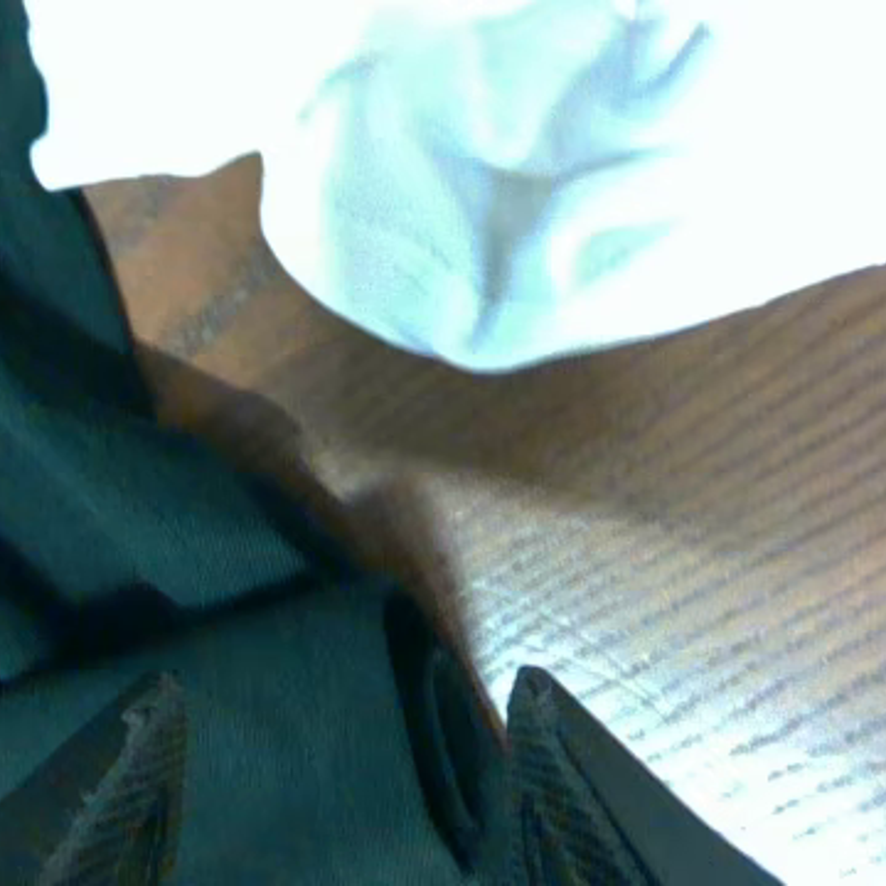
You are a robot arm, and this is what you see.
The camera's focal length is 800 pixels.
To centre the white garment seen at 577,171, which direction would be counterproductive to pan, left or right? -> left
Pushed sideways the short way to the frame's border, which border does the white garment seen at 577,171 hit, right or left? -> right
